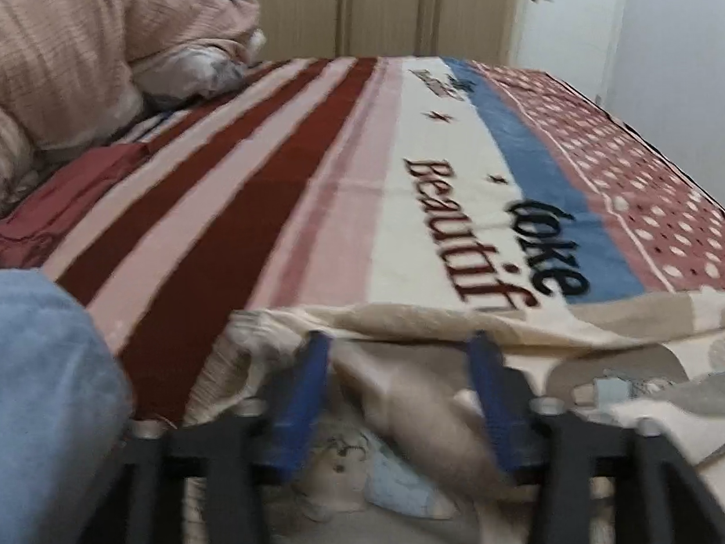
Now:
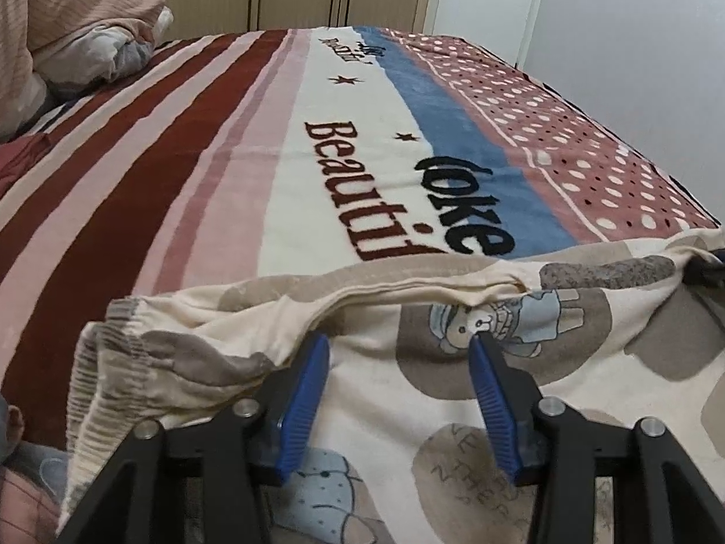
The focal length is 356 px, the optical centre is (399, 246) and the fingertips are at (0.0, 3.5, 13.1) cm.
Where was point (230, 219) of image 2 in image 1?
[340, 248]
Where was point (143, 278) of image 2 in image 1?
[261, 293]
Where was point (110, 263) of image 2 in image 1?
[224, 276]
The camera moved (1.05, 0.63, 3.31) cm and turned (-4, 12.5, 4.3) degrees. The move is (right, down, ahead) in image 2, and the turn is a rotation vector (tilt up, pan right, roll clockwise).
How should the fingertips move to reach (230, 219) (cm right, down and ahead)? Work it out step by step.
Match in image 1: (340, 248)
Lens distortion: too large to triangulate
Estimated depth ≈ 21.8 cm
Right of the camera ≈ -11.2 cm
Down from the camera ≈ -1.8 cm
From the fingertips = (right, down, depth) − fingertips = (-11.2, -1.8, 21.8) − (0.0, 3.5, 13.1) = (-11.2, -5.3, 8.7) cm
Between the fingers? no
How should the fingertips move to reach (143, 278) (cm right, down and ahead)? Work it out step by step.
Match in image 1: (261, 293)
Lens distortion: too large to triangulate
Estimated depth ≈ 16.5 cm
Right of the camera ≈ -14.7 cm
Down from the camera ≈ 1.8 cm
From the fingertips = (right, down, depth) − fingertips = (-14.7, 1.8, 16.5) − (0.0, 3.5, 13.1) = (-14.7, -1.7, 3.4) cm
Between the fingers? no
